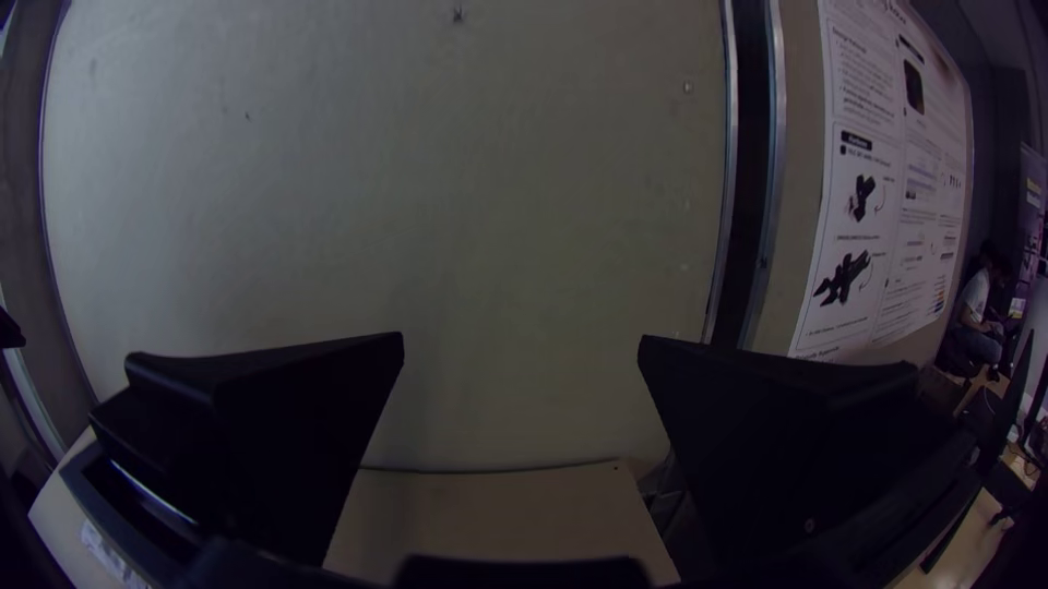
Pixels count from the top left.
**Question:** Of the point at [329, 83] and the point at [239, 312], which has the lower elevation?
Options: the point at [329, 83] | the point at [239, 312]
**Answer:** the point at [239, 312]

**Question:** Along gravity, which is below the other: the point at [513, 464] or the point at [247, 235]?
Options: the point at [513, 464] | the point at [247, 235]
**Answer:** the point at [513, 464]

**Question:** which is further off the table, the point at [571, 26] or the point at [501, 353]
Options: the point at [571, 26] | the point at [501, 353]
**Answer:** the point at [571, 26]

